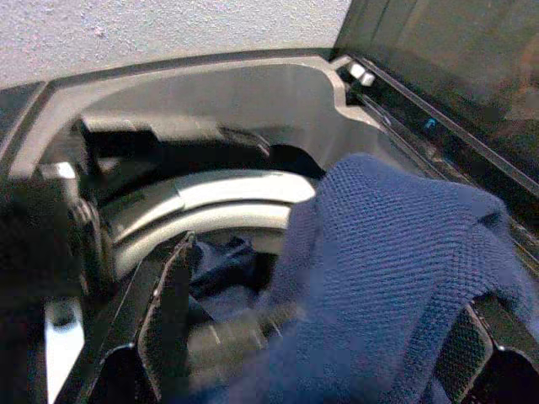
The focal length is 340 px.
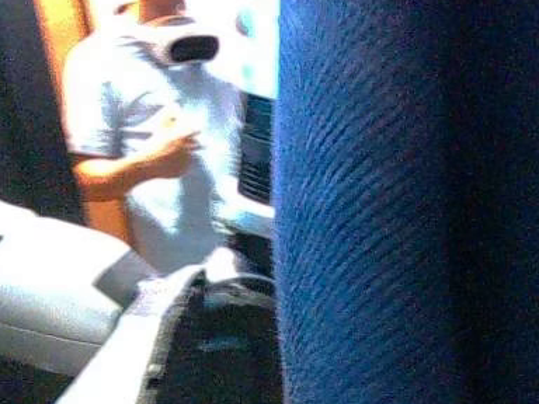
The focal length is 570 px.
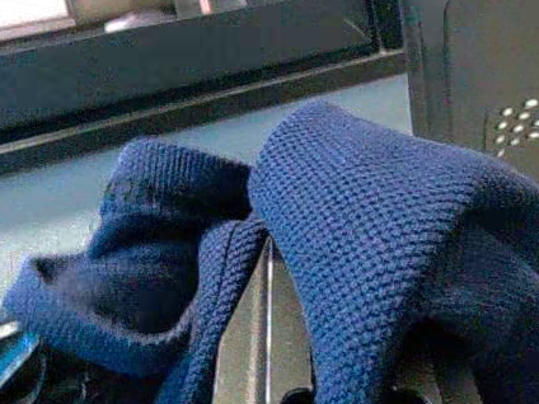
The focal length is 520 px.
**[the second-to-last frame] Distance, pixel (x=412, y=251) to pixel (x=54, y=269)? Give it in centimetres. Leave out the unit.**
18.9

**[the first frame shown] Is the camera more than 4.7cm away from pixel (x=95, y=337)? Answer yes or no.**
yes

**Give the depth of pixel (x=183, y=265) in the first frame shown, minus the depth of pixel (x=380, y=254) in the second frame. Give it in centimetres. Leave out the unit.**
3.9

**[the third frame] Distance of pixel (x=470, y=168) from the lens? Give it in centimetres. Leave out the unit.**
7.6

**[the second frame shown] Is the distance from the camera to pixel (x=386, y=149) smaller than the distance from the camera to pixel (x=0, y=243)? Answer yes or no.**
yes

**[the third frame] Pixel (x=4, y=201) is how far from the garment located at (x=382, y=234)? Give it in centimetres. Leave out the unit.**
46.3

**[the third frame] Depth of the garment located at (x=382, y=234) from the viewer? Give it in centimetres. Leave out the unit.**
6.7

